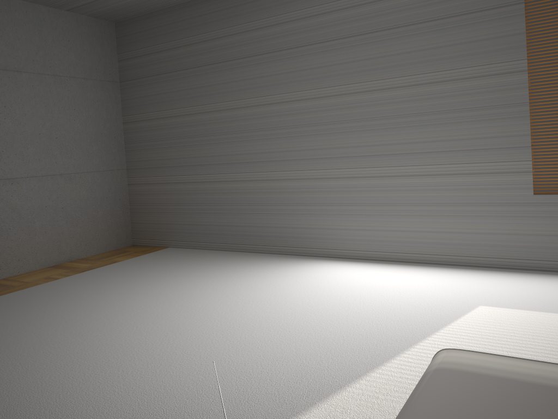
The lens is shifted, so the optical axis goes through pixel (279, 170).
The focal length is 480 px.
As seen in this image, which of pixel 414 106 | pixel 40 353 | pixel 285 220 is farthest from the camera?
pixel 285 220

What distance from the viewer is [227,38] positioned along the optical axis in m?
5.75

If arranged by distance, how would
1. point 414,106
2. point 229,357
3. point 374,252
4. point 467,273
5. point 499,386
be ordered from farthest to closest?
1. point 374,252
2. point 414,106
3. point 467,273
4. point 229,357
5. point 499,386

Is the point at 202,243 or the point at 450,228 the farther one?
the point at 202,243

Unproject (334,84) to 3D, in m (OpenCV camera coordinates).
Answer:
(0.59, -0.91, 5.07)

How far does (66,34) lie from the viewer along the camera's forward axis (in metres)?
6.09

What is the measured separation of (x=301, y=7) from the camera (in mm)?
5203

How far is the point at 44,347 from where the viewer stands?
3.20 metres

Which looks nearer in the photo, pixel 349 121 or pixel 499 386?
pixel 499 386

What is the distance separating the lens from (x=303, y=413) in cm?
218

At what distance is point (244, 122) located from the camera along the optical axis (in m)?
5.70

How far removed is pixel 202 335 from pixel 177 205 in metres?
3.31

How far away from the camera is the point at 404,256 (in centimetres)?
480

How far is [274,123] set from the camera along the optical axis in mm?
5489

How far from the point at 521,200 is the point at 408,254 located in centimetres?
116

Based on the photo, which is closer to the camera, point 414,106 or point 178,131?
point 414,106

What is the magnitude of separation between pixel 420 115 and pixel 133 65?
400 centimetres

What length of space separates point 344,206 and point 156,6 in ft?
11.5

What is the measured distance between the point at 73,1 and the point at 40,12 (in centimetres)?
44

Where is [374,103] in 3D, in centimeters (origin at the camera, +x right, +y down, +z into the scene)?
(96, -68, 486)

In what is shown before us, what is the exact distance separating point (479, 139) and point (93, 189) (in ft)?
15.5

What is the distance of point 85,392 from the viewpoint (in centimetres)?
252

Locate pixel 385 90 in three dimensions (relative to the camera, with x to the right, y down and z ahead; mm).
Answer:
(1058, -795, 4785)
